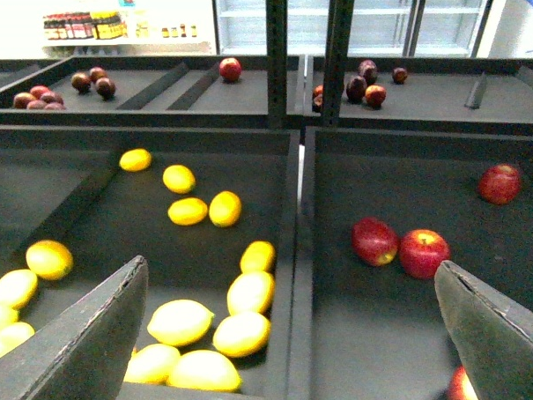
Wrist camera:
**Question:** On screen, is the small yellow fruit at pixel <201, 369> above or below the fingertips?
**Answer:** below

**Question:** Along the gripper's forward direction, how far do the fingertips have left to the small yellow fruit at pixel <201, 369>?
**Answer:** approx. 19.0 cm

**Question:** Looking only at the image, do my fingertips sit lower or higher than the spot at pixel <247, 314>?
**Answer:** higher

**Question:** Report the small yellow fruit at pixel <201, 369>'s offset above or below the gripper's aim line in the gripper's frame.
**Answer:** down: 33.9 cm

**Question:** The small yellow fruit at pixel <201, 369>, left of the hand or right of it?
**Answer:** left

